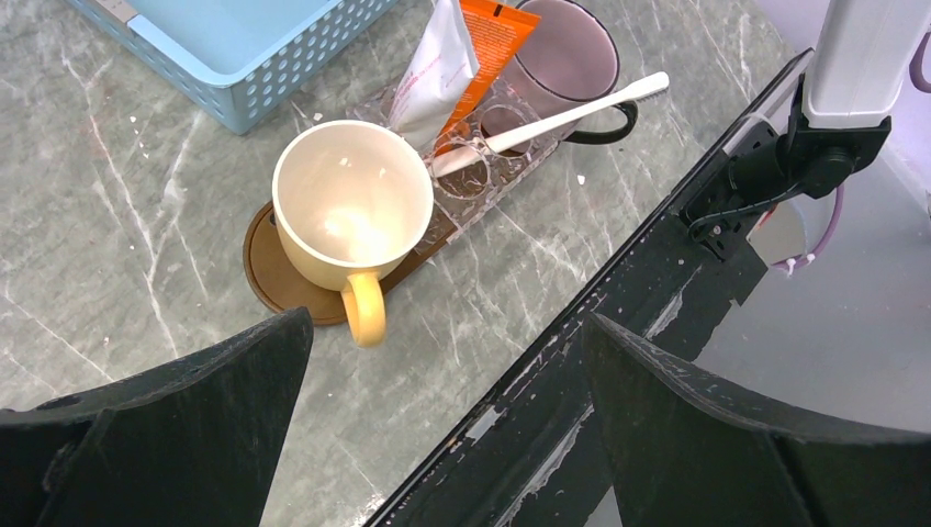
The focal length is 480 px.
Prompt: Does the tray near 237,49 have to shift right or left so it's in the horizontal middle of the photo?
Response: right

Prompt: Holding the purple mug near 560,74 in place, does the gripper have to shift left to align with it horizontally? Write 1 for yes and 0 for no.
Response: 0

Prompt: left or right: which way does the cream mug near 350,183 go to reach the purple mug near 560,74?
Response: right

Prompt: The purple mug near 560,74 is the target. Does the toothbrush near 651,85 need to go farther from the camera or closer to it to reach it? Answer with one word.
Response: farther

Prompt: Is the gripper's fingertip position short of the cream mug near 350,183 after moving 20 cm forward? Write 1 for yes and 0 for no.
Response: 0

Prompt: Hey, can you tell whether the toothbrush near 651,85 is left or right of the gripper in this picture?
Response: right

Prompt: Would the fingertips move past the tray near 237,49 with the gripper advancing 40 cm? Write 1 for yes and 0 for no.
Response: 1

